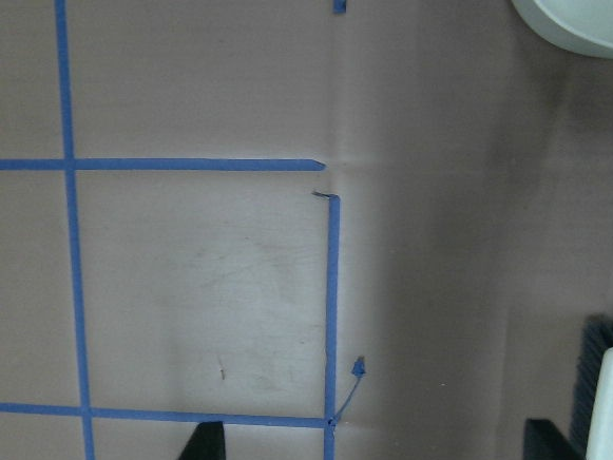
Question: Distance of the pale green plastic dustpan from the gripper fingertips? Round it.
Answer: 15 inches

